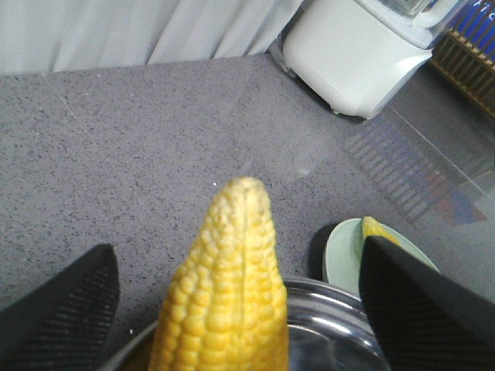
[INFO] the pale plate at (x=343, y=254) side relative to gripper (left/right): right
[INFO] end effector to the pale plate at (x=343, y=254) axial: 0.249 m
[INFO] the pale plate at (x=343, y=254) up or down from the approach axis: down
